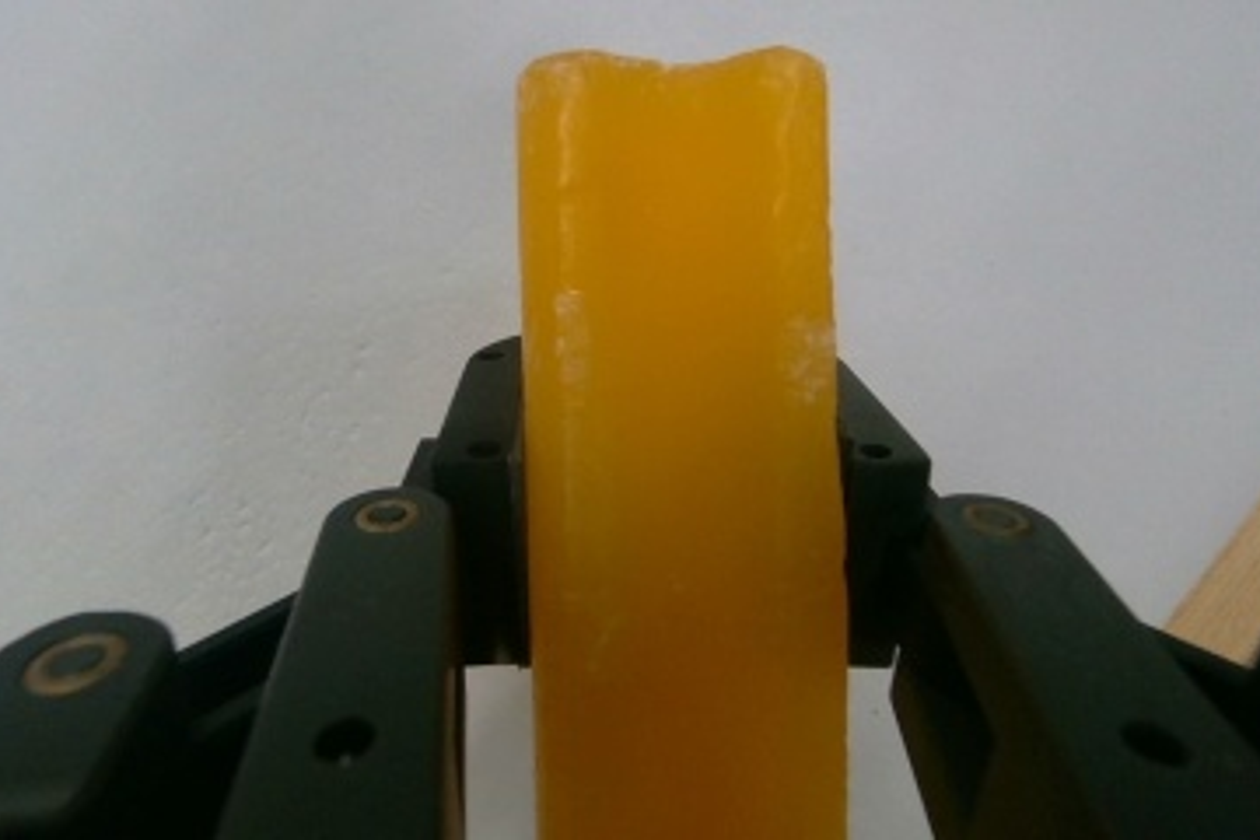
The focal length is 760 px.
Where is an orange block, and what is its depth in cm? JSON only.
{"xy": [680, 460], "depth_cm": 7.8}
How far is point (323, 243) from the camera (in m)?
0.161
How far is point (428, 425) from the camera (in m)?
0.159
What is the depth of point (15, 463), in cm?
15.8
